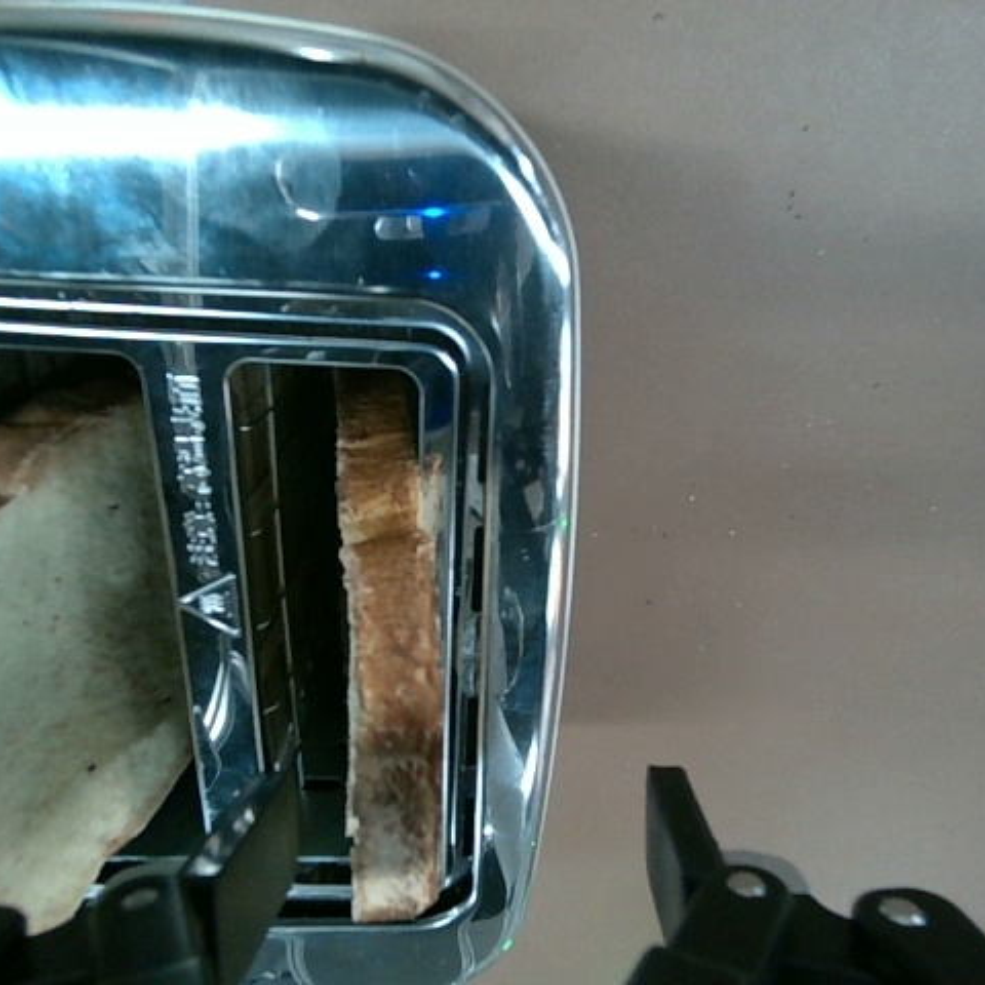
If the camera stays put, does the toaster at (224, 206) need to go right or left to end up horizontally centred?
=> right
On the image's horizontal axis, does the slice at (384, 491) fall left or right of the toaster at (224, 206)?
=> right
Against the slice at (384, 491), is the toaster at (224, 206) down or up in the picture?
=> up
